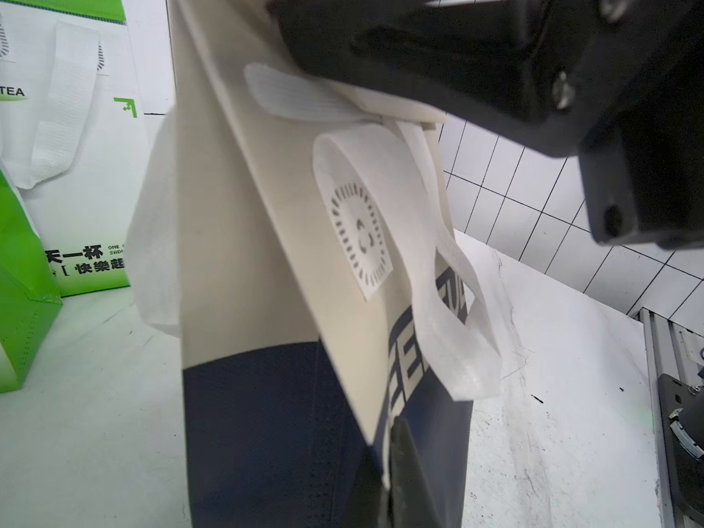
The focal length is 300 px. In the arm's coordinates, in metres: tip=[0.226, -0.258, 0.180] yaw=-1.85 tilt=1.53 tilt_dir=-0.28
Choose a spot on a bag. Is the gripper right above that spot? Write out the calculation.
Bag: at (39, 67)
Where the gripper would land: (379, 430)
Error right in the image ≈ -0.279 m
Error up in the image ≈ 0.214 m
Image right, in the arm's axes = (cos(yaw), sin(yaw)) = (cos(-1.85), sin(-1.85)) = (-0.276, -0.961)
Image up, in the arm's axes = (-sin(yaw), cos(yaw)) = (0.961, -0.276)
Move = error right · image right + error up · image up = -0.279 · (-0.276, -0.961) + 0.214 · (0.961, -0.276) = (0.283, 0.209) m
Target = tip + move = (0.226, -0.258) + (0.283, 0.209) = (0.509, -0.049) m
Distance to move = √(0.283² + 0.209²) = 0.352 m
Lined up (within 0.02 m)? 0.352 ≥ 0.02, so no
